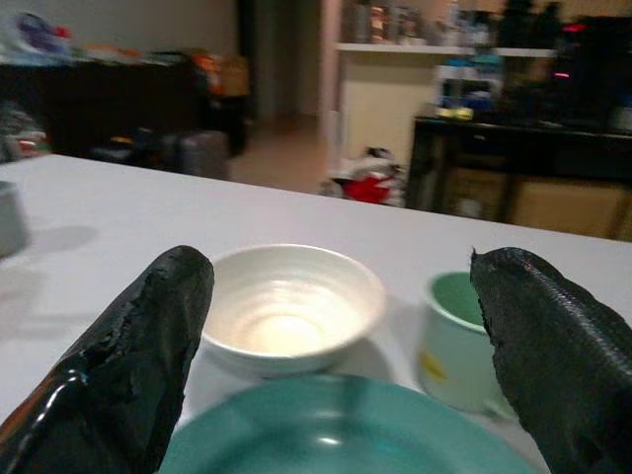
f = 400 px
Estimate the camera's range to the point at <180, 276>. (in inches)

3.2 inches

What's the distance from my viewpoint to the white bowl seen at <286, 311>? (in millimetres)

361 millimetres

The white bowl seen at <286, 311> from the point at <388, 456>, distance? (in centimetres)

15.4 centimetres

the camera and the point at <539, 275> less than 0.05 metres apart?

No

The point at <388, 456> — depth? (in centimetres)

23.8 centimetres

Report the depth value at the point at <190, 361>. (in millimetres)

87 millimetres

